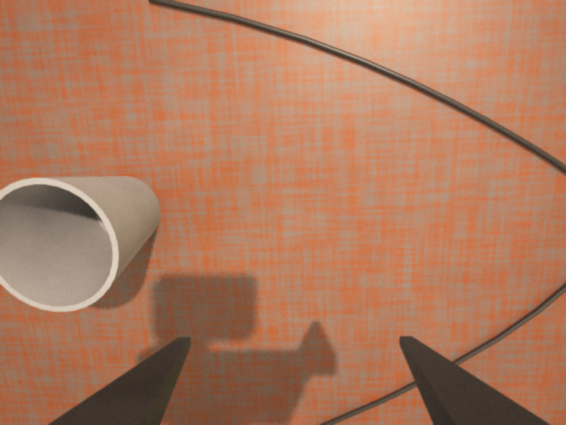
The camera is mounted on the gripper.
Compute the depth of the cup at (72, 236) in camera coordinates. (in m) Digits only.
0.242

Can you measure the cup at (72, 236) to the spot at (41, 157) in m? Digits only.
0.069

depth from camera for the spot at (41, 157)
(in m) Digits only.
0.264

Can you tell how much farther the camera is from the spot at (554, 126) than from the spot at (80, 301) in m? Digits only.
0.049

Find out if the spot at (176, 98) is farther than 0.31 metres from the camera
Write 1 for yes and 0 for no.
0

